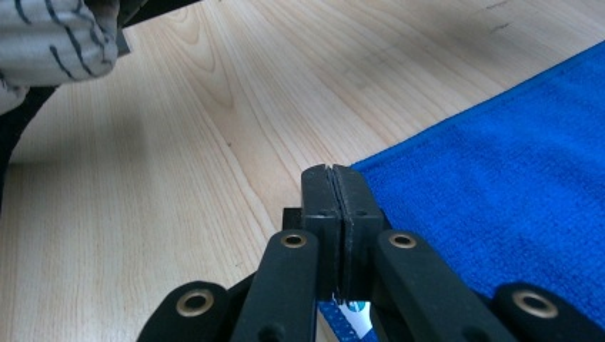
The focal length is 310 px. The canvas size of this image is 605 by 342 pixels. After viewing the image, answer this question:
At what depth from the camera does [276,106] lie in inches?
7.08

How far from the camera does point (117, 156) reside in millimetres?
173

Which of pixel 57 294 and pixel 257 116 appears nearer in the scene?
pixel 57 294

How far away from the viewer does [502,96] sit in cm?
16.3

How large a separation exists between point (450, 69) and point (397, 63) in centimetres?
3.0

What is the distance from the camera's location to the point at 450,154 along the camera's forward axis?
0.146 meters

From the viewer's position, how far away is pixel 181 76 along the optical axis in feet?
0.683

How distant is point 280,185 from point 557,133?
0.436 ft

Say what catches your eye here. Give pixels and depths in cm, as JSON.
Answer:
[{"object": "white label", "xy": [350, 314], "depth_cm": 9.1}]

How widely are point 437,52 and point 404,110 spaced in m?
0.055

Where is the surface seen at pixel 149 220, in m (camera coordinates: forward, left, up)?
(0.147, 0.073, -0.024)

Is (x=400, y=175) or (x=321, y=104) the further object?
(x=321, y=104)

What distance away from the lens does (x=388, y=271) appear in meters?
0.062

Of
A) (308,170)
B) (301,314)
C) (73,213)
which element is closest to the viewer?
(301,314)

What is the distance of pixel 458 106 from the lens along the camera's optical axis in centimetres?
16.2

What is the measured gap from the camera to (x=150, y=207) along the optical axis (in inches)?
5.94

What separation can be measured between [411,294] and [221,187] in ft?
0.378

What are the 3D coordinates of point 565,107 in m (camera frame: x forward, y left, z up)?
(0.153, -0.131, 0.031)
